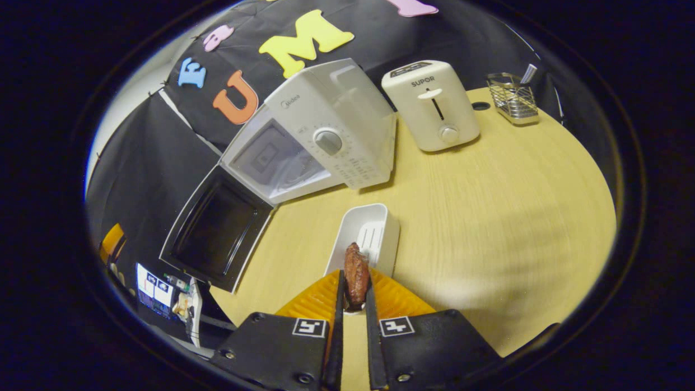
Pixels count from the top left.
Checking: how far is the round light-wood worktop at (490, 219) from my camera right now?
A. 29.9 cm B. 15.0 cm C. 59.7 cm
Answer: B
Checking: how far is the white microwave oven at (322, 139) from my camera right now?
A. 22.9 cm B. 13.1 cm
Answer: A
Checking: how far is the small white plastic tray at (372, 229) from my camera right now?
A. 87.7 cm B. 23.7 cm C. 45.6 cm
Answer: B
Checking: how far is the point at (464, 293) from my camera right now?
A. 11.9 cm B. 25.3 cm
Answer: A
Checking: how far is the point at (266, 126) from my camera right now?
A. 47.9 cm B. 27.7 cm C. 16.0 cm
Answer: B
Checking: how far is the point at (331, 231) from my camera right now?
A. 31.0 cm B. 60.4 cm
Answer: A
